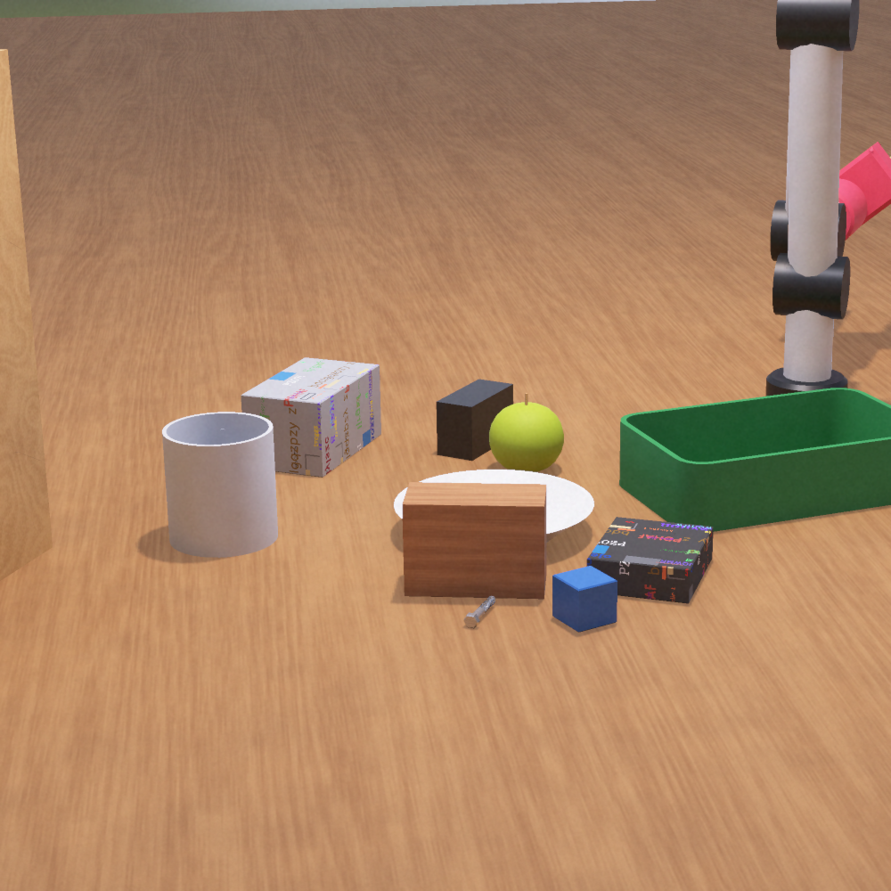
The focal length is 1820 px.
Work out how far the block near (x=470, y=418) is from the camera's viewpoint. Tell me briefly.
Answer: Around 1.56 m.
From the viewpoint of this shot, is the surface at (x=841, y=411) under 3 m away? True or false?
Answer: True
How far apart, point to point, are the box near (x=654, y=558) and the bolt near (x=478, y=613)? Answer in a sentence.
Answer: I'd say 0.13 m.
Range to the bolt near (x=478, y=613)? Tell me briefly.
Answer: Roughly 1.25 m.
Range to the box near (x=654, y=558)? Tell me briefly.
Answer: 1.28 m or so.
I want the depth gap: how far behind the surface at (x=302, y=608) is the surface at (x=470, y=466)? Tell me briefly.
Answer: 0.28 m behind.
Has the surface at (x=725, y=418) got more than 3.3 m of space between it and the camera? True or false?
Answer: False
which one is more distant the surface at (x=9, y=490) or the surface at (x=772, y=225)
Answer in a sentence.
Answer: The surface at (x=772, y=225) lies farther out.
